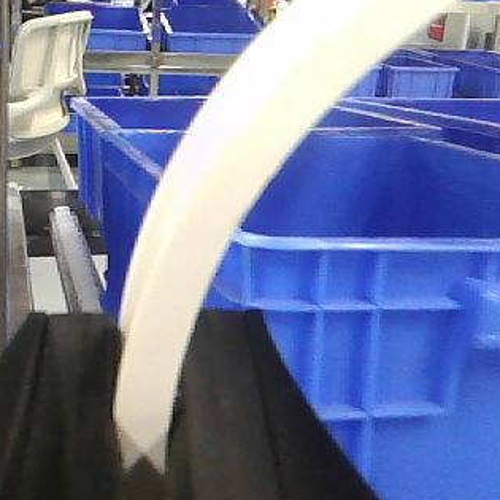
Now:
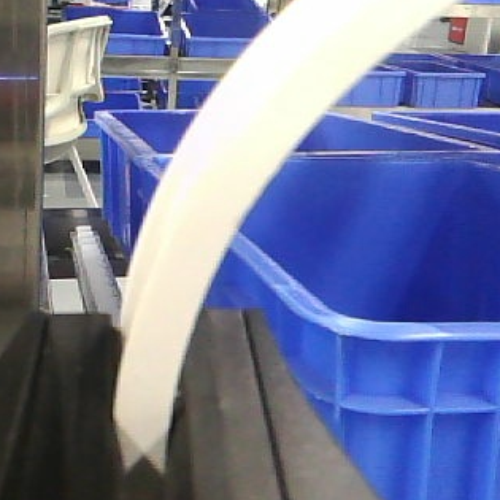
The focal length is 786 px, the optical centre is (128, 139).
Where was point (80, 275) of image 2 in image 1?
[57, 251]
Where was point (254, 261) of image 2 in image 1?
hidden
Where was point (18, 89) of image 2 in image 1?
out of view
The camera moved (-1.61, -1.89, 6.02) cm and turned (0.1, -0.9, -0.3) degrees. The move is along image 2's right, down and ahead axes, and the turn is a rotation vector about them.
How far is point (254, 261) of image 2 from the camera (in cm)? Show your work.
Match in image 1: hidden, so can't triangulate
Depth by eye ≈ 33.7 cm
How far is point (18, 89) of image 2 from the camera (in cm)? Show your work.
Match in image 1: out of view, so can't triangulate
Depth by eye ≈ 25.2 cm
